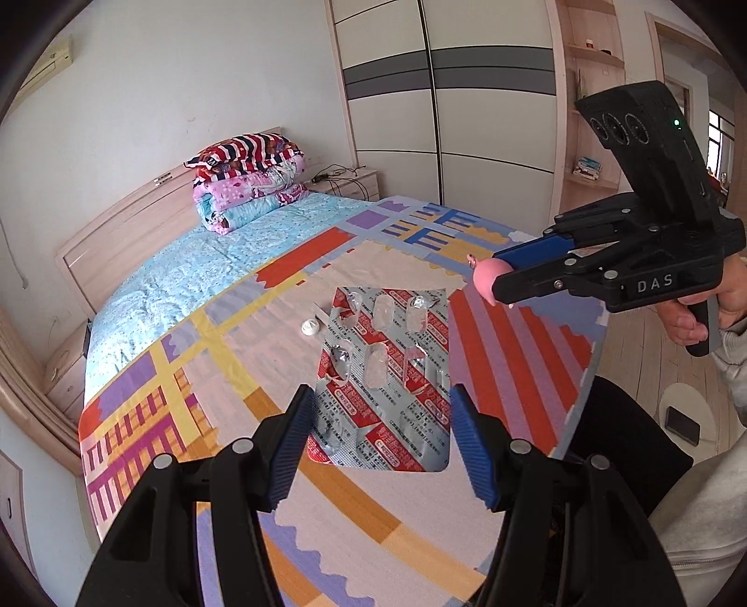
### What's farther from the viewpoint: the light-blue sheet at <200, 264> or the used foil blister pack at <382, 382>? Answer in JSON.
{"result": "light-blue sheet"}

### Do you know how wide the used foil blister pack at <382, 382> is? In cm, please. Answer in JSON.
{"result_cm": 5.8}

